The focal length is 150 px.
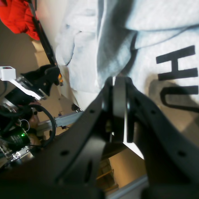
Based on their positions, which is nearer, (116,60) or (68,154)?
(68,154)

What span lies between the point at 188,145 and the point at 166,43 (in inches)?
3.33

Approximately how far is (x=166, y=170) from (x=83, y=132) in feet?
0.13

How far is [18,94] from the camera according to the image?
0.46 meters

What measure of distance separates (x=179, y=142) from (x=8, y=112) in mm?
476

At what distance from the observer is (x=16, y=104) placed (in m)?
0.46

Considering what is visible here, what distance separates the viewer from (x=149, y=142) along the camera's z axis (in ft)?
0.24

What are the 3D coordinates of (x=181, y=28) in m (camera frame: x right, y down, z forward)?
(0.055, -0.048, 0.095)

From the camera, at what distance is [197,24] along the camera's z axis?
0.277ft

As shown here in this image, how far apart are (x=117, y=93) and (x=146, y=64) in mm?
64

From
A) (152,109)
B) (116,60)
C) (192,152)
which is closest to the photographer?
(192,152)

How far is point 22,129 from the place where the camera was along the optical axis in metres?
0.46

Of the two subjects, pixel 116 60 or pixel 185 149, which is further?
pixel 116 60

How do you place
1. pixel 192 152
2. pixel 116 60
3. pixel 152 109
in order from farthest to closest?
pixel 116 60, pixel 152 109, pixel 192 152

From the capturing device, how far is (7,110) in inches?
17.72

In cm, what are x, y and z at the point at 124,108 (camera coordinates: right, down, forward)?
(1.6, 0.6, 9.1)

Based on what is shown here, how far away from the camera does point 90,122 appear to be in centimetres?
7.8

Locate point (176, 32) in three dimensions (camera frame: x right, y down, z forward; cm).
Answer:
(5.4, -4.8, 10.1)

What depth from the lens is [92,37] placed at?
24.8 cm

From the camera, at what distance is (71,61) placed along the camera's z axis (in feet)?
1.49

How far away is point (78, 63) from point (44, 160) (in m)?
0.34

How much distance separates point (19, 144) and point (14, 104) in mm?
111

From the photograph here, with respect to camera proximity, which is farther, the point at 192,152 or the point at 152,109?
the point at 152,109
